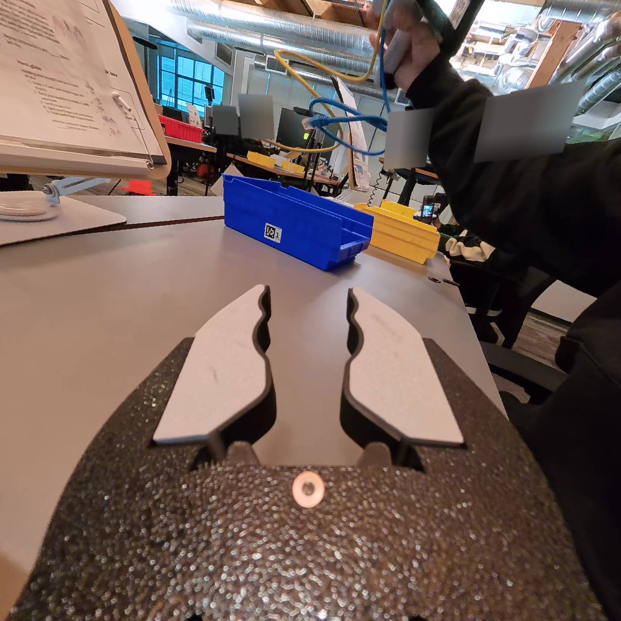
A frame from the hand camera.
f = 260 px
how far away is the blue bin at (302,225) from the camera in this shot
19.2 inches.
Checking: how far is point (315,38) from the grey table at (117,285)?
265.3 inches.
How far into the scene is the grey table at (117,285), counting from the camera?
11.3 inches.
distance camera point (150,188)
118.1 inches.
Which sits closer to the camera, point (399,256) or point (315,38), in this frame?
Point (399,256).
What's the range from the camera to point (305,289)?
16.3 inches.
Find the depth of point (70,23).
12.3 inches.
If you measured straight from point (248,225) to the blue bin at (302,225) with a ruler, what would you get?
5.3 inches.
